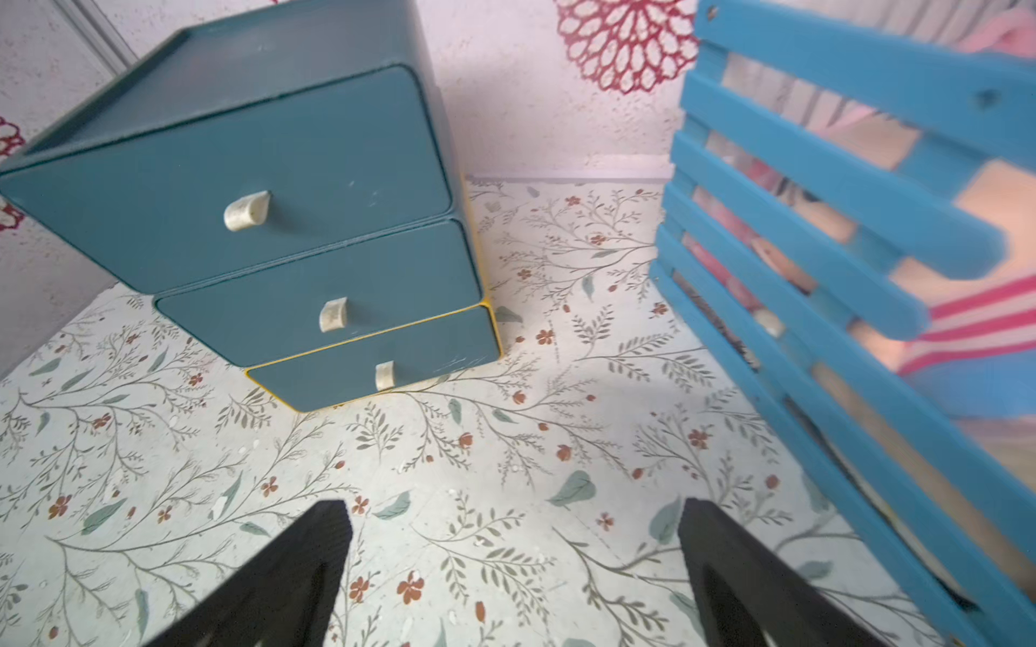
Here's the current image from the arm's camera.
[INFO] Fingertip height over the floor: 169 mm
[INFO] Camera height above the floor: 274 mm
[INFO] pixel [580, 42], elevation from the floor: 128 mm
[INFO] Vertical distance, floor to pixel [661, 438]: 0 mm
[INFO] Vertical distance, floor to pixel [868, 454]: 54 mm
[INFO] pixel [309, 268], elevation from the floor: 144 mm
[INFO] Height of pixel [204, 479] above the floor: 0 mm
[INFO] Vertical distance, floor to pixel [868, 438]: 59 mm
